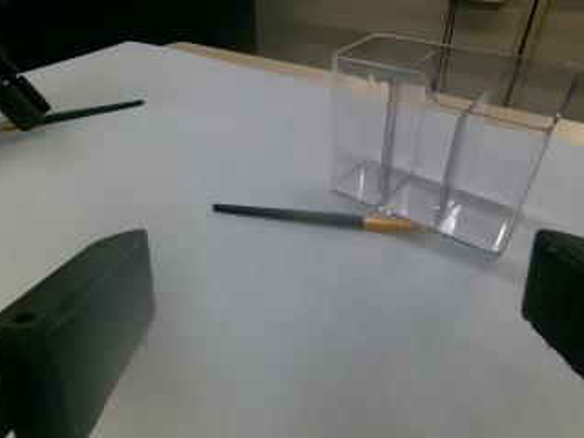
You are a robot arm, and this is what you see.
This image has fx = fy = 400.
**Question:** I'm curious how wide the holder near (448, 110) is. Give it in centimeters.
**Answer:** 12.4 cm.

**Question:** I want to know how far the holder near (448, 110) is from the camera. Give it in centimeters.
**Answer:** 21.0 cm.

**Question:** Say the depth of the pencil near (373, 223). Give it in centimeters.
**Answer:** 26.3 cm.

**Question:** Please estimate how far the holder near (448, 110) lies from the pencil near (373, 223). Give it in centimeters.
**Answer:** 8.6 cm.

